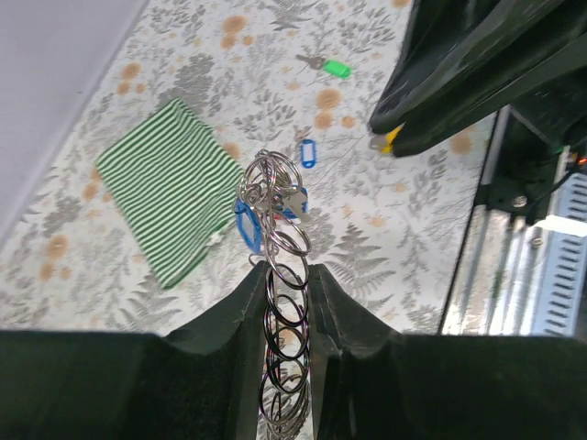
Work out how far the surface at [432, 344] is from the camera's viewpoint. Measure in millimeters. 33 mm
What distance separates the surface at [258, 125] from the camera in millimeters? 578 mm
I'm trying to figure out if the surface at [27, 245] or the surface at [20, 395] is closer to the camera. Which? The surface at [20, 395]
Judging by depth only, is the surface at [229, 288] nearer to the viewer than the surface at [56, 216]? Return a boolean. True
